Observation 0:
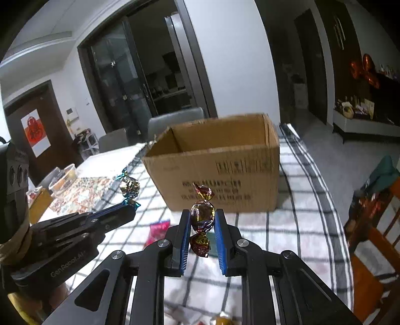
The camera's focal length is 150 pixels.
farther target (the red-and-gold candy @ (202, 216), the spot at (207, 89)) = The spot at (207, 89)
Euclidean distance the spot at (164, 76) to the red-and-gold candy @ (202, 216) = 3.9 meters
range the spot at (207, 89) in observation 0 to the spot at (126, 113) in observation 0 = 1.1 meters
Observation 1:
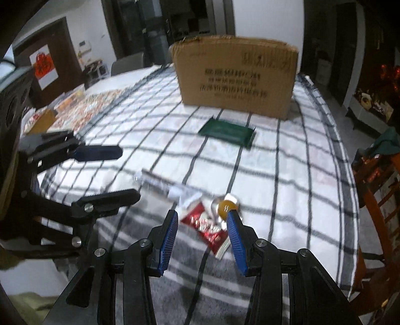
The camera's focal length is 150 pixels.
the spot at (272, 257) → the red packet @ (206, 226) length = 0.1 meters
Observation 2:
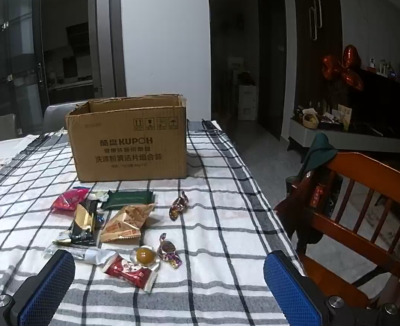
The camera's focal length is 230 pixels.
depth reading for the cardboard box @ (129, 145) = 0.4 meters
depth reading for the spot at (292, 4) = 2.0 meters
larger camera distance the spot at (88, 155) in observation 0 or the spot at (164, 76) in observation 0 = The spot at (164, 76) in observation 0
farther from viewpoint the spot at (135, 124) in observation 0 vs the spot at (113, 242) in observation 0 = The spot at (135, 124) in observation 0
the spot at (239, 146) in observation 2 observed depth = 2.6 meters
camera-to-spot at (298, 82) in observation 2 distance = 2.3 meters
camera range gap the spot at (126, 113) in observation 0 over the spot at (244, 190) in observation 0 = 1.5 meters
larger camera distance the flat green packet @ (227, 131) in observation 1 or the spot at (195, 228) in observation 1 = The flat green packet @ (227, 131) in observation 1
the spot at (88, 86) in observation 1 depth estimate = 1.6 meters
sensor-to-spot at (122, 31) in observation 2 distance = 1.3 meters
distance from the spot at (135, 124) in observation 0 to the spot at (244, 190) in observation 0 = 1.9 meters
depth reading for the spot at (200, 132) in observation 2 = 0.8 meters
